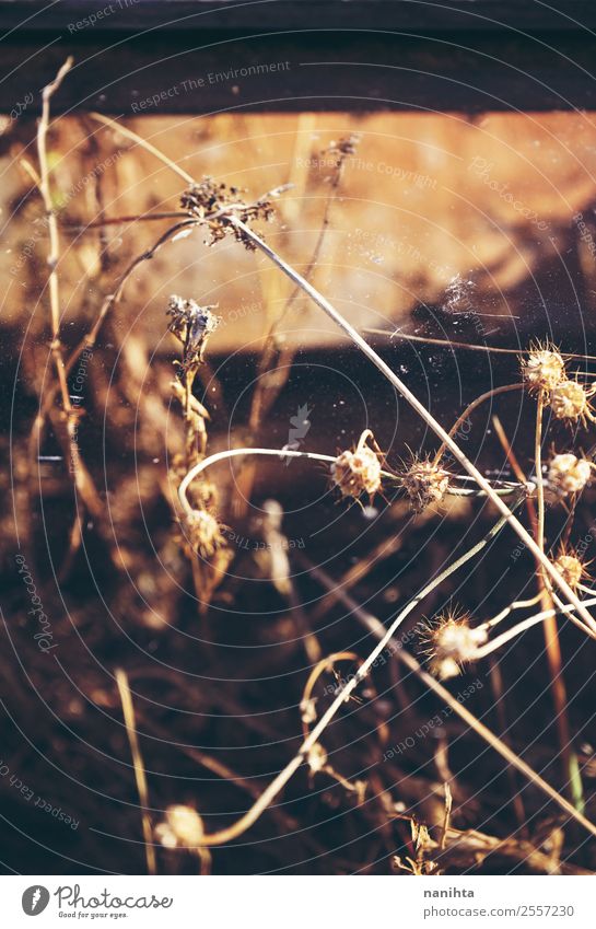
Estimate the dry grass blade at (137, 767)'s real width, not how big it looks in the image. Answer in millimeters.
3 mm

